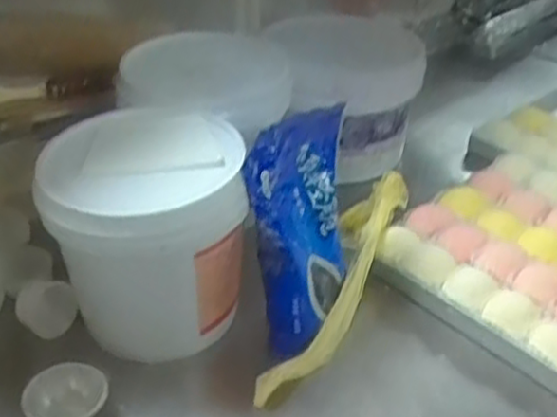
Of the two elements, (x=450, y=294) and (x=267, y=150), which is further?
(x=450, y=294)

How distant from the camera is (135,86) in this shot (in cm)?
78.9

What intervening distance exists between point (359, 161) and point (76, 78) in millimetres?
379

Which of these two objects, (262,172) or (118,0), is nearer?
(262,172)

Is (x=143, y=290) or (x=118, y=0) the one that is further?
(x=118, y=0)

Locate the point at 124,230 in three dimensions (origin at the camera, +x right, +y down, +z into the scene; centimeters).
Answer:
(-12.8, 1.9, 62.9)

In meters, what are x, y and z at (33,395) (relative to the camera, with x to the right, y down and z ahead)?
(-0.219, 0.168, 0.675)

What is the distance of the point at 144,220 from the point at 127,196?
3.0 cm

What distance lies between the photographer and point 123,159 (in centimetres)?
67.2

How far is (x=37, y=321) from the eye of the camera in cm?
73.9

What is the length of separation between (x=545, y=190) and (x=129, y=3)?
1.989ft

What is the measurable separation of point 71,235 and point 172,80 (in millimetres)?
216

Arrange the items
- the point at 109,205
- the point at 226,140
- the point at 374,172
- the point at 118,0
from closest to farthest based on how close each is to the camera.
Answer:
the point at 109,205
the point at 226,140
the point at 374,172
the point at 118,0

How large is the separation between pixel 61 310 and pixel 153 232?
7.41 inches

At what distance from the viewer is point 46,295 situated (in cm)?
74.7

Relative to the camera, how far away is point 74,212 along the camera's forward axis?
0.633 m

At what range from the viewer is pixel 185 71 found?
78.0cm

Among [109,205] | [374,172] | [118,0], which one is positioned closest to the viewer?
[109,205]

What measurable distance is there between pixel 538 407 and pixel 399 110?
0.437 meters

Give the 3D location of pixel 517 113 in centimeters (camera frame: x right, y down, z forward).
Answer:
(35.0, -14.0, 110.7)

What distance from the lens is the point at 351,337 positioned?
0.756 meters

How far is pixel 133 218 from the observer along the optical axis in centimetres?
62.4

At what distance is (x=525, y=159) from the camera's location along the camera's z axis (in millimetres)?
933
